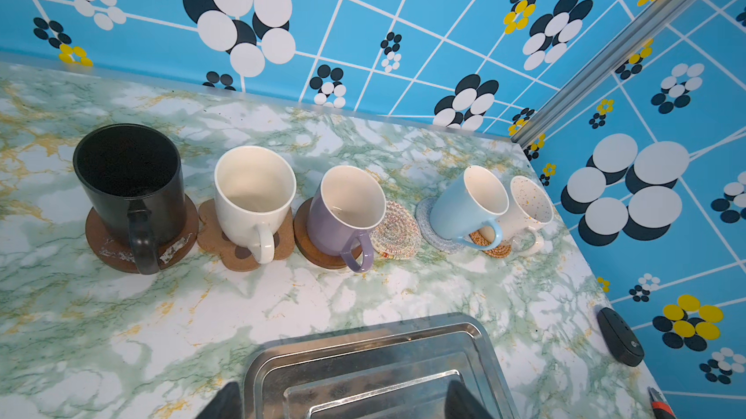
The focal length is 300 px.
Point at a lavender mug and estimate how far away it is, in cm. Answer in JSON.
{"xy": [348, 203], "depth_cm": 42.2}
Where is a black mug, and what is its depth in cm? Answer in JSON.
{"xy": [126, 162], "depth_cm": 31.0}
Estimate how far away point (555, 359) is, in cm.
48.3
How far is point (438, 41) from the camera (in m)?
0.547
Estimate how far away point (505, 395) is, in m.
0.409
